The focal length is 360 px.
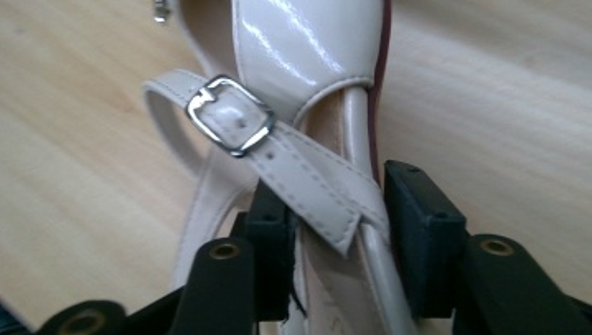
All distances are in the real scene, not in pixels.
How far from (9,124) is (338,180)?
0.23m

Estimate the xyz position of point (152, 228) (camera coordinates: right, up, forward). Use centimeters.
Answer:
(-7.3, -3.1, 18.7)

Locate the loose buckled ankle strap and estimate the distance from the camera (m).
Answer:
(292, 155), 0.080 m

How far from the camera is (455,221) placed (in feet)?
0.23

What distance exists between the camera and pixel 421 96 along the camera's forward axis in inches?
6.11

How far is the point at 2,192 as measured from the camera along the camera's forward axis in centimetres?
21.4

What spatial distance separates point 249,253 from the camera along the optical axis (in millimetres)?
67

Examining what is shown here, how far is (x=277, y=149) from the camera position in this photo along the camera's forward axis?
0.08m

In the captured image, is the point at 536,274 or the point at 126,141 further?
the point at 126,141

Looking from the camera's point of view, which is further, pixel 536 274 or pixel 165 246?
pixel 165 246

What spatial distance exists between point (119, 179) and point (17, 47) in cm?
11.8

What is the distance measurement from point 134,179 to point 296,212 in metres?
0.14

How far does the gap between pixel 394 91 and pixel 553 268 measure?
3.75 inches

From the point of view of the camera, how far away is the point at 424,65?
15.6 centimetres

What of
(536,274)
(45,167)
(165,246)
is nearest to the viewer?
(536,274)

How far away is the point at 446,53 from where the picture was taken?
154mm

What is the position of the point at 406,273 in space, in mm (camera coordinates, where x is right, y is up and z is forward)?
(25, -24, 80)

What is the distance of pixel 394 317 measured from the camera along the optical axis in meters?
0.08
